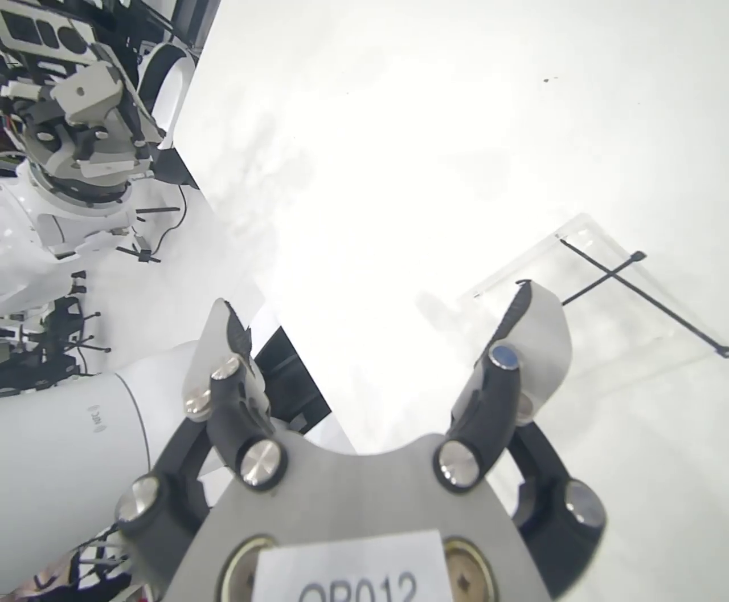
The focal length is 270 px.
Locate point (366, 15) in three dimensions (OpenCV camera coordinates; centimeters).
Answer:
(-0.3, -30.1, 27.9)

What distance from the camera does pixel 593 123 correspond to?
179mm

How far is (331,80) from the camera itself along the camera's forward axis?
30.4cm

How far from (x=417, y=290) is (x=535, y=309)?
0.523 feet

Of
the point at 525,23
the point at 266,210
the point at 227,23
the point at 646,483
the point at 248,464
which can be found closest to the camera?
the point at 248,464

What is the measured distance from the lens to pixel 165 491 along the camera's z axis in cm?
6.1

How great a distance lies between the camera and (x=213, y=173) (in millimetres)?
442

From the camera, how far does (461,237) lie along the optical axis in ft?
0.743

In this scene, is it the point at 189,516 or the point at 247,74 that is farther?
the point at 247,74

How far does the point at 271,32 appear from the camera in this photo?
14.31 inches

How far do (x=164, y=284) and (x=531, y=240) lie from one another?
9.206 ft

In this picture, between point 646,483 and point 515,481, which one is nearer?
point 646,483

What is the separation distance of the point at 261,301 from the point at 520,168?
1.525 meters

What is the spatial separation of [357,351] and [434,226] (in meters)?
0.151

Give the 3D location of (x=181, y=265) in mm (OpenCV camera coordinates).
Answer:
(-1524, -192, 2057)

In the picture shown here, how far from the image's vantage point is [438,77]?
237 millimetres

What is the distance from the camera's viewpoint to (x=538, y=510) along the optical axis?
6.4 cm
